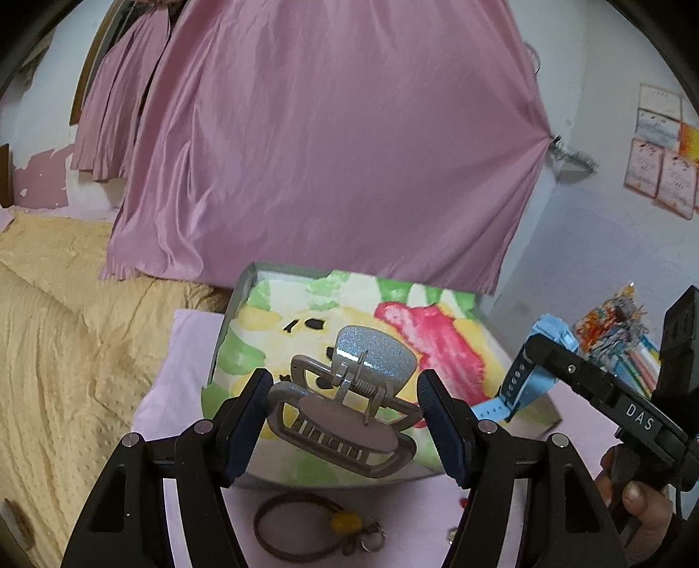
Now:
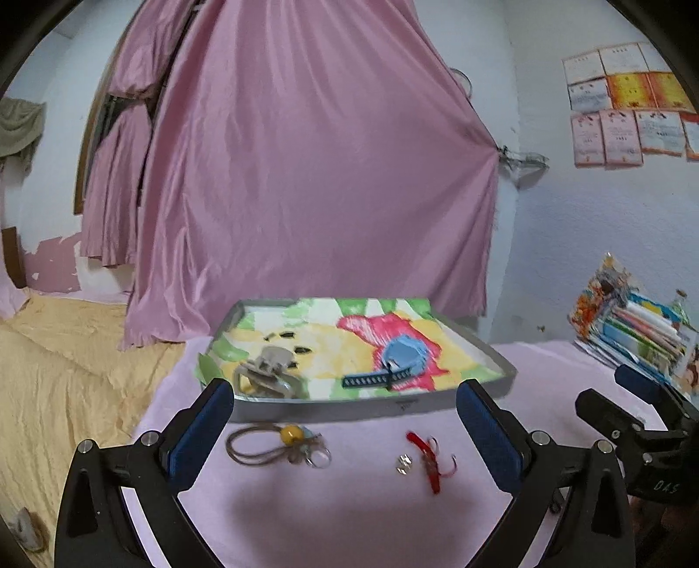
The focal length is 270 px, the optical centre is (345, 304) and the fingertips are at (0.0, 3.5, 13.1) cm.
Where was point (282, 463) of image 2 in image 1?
[332, 557]
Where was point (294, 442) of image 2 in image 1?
[352, 536]
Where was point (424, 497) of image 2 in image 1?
out of view
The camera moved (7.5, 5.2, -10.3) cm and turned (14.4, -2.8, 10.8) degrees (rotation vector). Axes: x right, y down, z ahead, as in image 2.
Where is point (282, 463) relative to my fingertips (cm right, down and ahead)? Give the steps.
In image 1: (332, 557)
Lens distortion: too large to triangulate
Estimated depth ≈ 17.7 cm
Right of the camera ≈ -4.9 cm
Down from the camera ≈ 12.2 cm
Offset = (right, down, depth) - fingertips = (-4.9, 12.2, 17.7) - (0.0, 3.5, 13.1) = (-4.9, 8.7, 4.6) cm
Between the fingers? no
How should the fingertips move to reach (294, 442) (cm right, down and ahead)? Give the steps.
In image 1: (352, 536)
Lens distortion: too large to triangulate
Estimated depth ≈ 18.3 cm
Right of the camera ≈ -3.9 cm
Down from the camera ≈ 10.4 cm
Offset = (right, down, depth) - fingertips = (-3.9, 10.4, 18.3) - (0.0, 3.5, 13.1) = (-3.9, 6.9, 5.2) cm
Between the fingers? no
